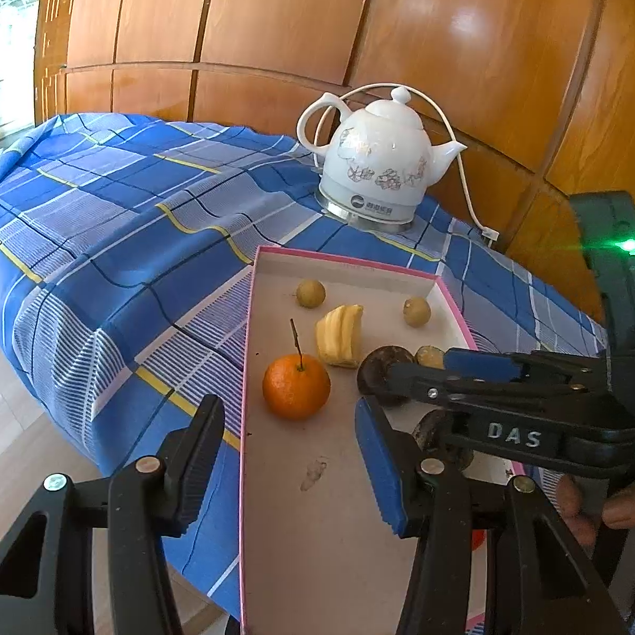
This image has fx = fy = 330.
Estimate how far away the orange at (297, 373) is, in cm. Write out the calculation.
Actual size ≈ 3.9 cm
Edges: (272, 361), (330, 390)
Apparent size = sqrt((330 - 272)^2 + (390 - 361)^2) = 65 px
Distance from the camera = focal length * actual size / apparent size = 330 * 3.9 / 65 = 19.8 cm
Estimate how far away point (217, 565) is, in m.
0.140
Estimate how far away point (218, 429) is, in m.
0.104
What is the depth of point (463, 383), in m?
0.128
